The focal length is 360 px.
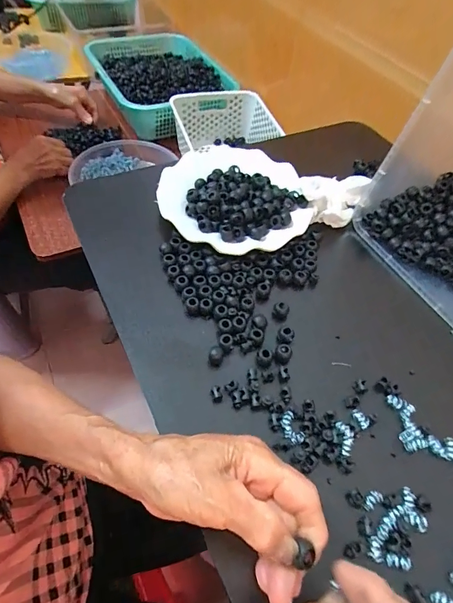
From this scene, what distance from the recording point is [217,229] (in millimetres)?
406

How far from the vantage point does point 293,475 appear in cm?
22.7

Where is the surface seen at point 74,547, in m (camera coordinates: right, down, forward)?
(-0.144, 0.233, 0.345)

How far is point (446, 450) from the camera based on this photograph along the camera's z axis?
11.55 inches

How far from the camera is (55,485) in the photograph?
35.2 cm

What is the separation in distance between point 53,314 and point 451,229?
1460mm

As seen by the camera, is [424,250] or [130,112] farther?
[130,112]

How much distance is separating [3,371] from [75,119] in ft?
2.738

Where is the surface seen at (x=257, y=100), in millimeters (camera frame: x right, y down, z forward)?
(68, -436, 789)

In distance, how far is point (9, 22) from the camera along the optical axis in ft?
4.760

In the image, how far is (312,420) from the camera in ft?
0.980

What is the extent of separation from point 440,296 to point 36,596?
18.47 inches

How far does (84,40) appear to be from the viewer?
3.438 ft

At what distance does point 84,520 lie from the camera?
37.2cm

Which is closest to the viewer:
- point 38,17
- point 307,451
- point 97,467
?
point 97,467

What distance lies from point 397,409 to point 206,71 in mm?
868

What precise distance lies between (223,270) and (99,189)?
0.215 meters

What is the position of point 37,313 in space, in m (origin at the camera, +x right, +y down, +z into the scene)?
(-0.777, 0.047, 1.496)

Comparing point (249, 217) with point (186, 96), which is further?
point (186, 96)

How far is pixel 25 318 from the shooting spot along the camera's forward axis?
44.99 inches

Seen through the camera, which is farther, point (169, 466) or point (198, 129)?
point (198, 129)

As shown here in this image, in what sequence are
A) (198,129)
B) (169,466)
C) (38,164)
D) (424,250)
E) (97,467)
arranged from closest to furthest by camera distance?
(169,466) < (97,467) < (424,250) < (38,164) < (198,129)

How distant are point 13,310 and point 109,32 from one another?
0.847 m
